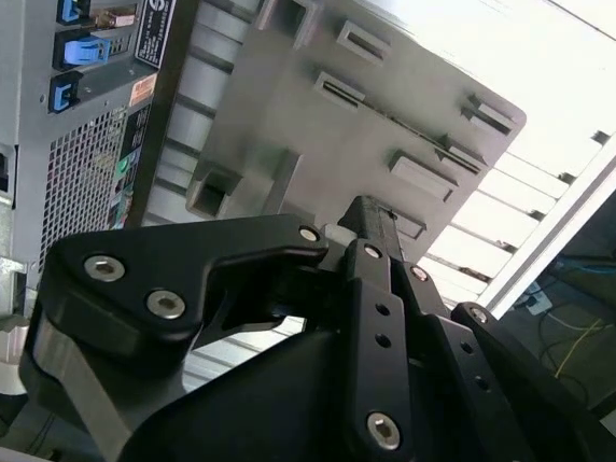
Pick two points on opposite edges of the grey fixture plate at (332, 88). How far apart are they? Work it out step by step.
True size ≈ 21.4 cm
Edges: (229, 81), (465, 199)
Size in the image = √((465 − 229)² + (199 − 81)²) = 264 px
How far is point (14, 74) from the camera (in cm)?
16.9
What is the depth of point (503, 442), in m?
0.07
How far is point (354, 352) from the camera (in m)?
0.08
